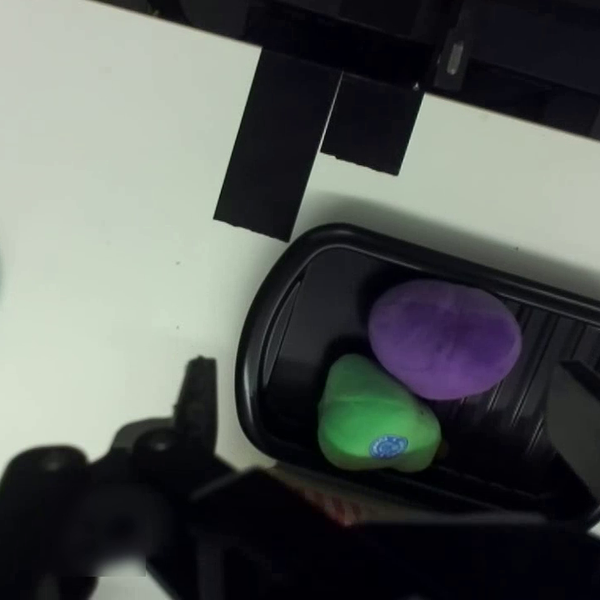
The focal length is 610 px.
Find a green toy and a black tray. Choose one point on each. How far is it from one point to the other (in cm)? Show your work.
Green toy: at (378, 427), depth ≈ 33.8 cm
Black tray: at (501, 472), depth ≈ 40.4 cm
Gap across the image ≈ 10.3 cm
Depth gap = 40.4 − 33.8 = 6.6 cm
Distance = √(gap across the image² + depth gap²) = √(10.3² + 6.6²) = 12.2 cm
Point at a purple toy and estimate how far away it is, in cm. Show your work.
Position in the image: (445, 332)
Edge pixels: (370, 340), (521, 340)
Apparent size = 521 − 370 = 151 px
Real size ≈ 8.1 cm
Distance = focal length × real size ÷ apparent size = 610 × 8.1 ÷ 151 = 32.7 cm
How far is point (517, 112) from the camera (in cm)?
42.4
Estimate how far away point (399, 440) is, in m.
0.341
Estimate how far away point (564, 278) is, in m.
0.381
